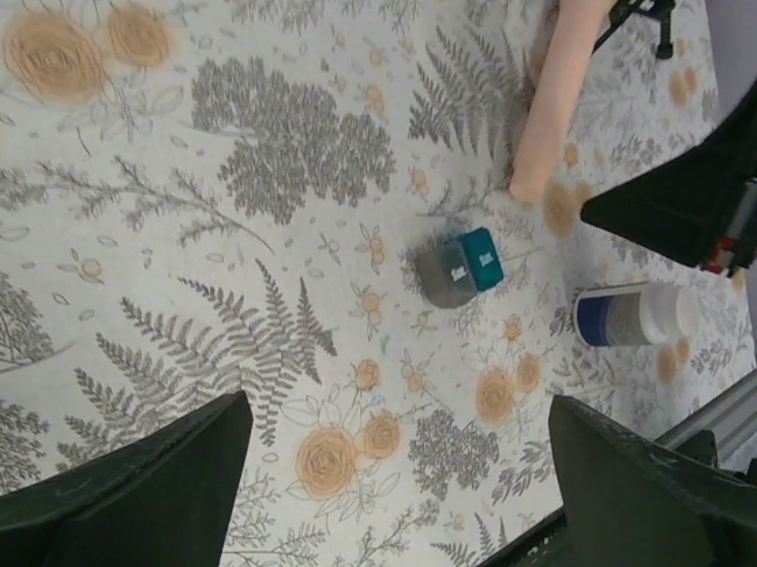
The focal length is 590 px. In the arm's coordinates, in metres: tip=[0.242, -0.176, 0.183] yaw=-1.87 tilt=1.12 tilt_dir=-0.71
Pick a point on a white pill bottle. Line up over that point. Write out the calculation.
White pill bottle: at (636, 314)
Where the gripper would land: (170, 399)
Error right in the image ≈ 0.325 m
Error up in the image ≈ 0.063 m
Image right, in the arm's axes = (cos(yaw), sin(yaw)) = (cos(-1.87), sin(-1.87)) = (-0.295, -0.956)
Image up, in the arm's axes = (-sin(yaw), cos(yaw)) = (0.956, -0.295)
Move = error right × image right + error up × image up = 0.325 × (-0.295, -0.956) + 0.063 × (0.956, -0.295) = (-0.036, -0.329) m
Target = tip + move = (0.242, -0.176) + (-0.036, -0.329) = (0.206, -0.505) m
Length of the move = √((-0.036)² + (-0.329)²) = 0.331 m
Lined up already (within 0.02 m)? 0.331 ≥ 0.02, so no
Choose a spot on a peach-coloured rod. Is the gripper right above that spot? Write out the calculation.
Peach-coloured rod: at (551, 89)
Where the gripper would land: (170, 399)
Error right in the image ≈ 0.267 m
Error up in the image ≈ 0.235 m
Image right, in the arm's axes = (cos(yaw), sin(yaw)) = (cos(-1.87), sin(-1.87)) = (-0.295, -0.956)
Image up, in the arm's axes = (-sin(yaw), cos(yaw)) = (0.956, -0.295)
Move = error right × image right + error up × image up = 0.267 × (-0.295, -0.956) + 0.235 × (0.956, -0.295) = (0.146, -0.325) m
Target = tip + move = (0.242, -0.176) + (0.146, -0.325) = (0.388, -0.501) m
Length of the move = √(0.146² + (-0.325)²) = 0.356 m
Lined up (within 0.02 m)? 0.356 ≥ 0.02, so no
